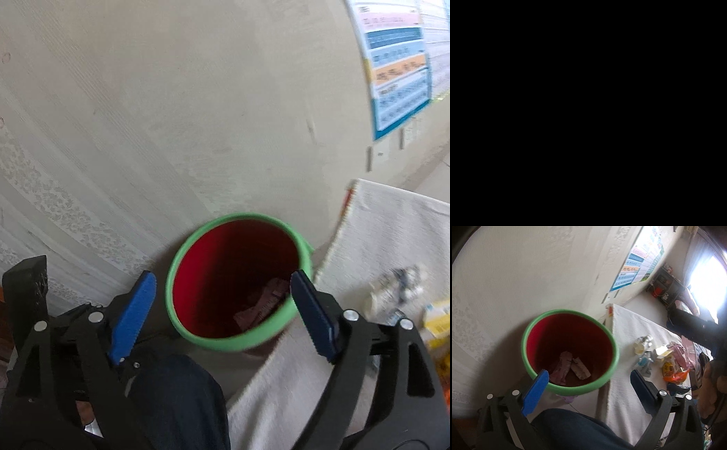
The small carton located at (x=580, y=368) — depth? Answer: 43.3cm
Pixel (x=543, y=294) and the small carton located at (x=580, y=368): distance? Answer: 31.6cm
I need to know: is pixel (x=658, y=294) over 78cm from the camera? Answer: yes
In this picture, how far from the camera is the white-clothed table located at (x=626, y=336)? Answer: 34.9cm
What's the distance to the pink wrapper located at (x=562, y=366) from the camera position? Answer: 40.5cm
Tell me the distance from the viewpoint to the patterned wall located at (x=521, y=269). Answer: 13.7cm
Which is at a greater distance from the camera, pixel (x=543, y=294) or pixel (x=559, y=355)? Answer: pixel (x=559, y=355)
